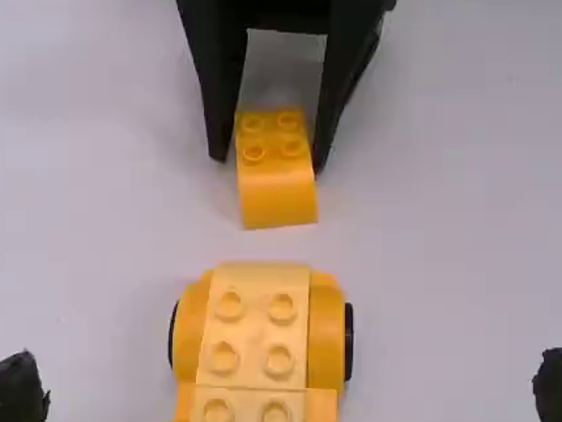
How much left-right adjustment before the fingers are lined up with the yellow block at column 275, row 175? [cm] Answer in JSON. Positive means right.
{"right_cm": -0.6}
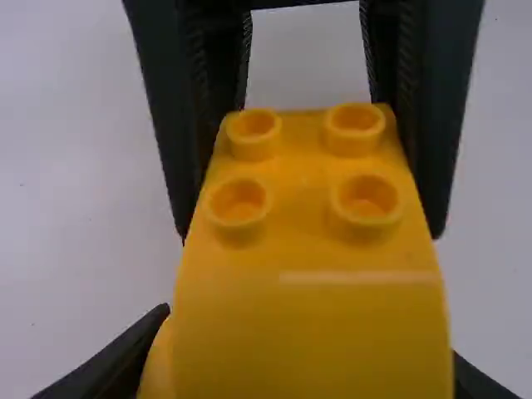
How much left-right adjustment before the fingers are lined up with the yellow block? [cm] Answer in JSON. Use signs: + is right.
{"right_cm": 0.4}
